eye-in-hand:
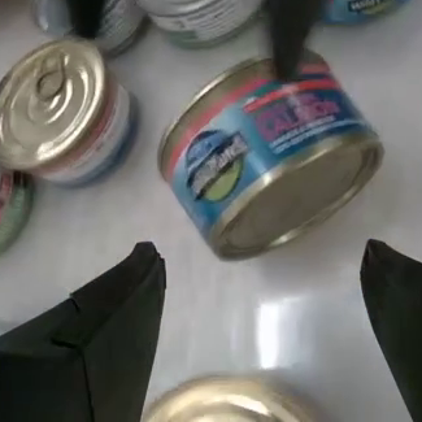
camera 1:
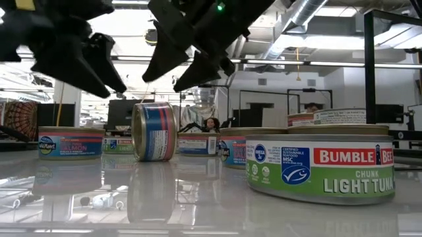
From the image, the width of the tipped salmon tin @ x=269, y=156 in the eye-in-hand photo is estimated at 7.3 cm.
